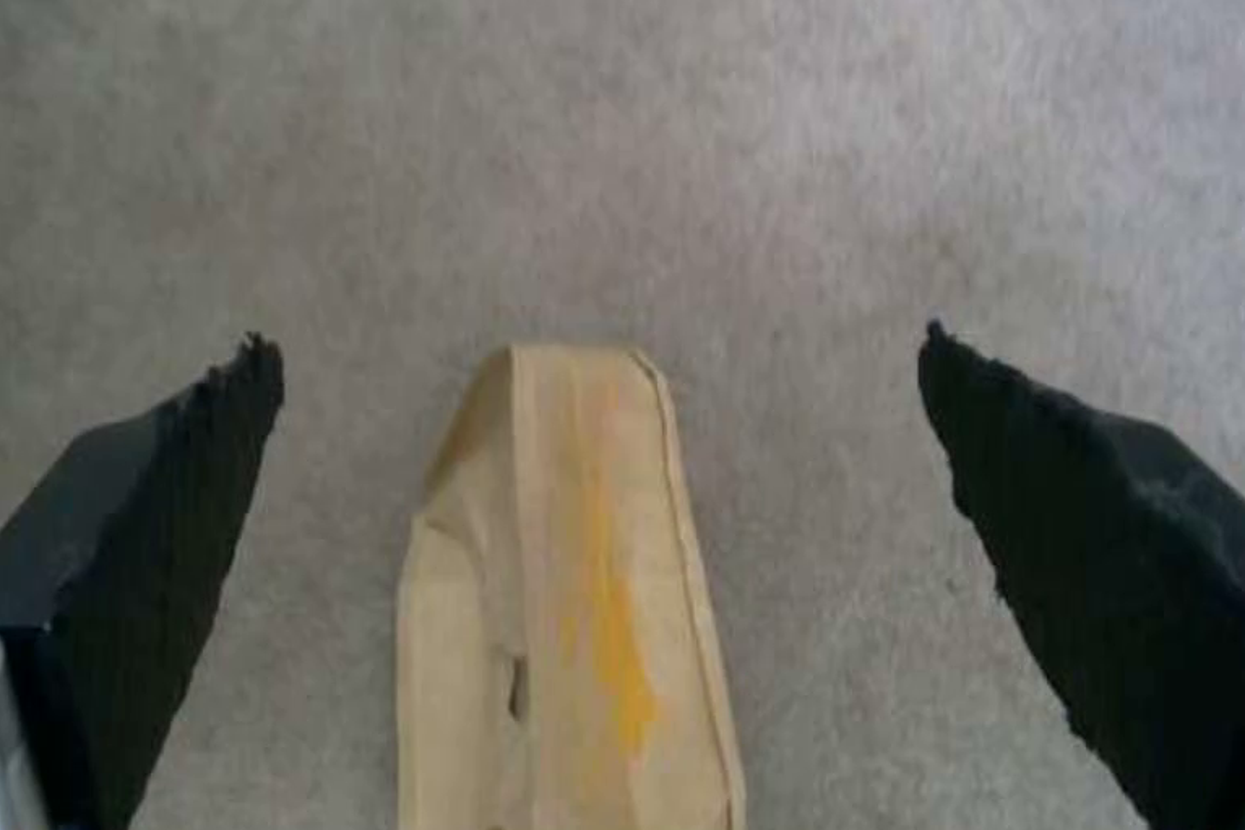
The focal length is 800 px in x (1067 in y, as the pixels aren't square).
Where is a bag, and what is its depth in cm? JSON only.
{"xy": [568, 632], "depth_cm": 24.3}
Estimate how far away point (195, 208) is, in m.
0.363
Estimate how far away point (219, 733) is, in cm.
27.9
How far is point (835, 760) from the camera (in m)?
0.288
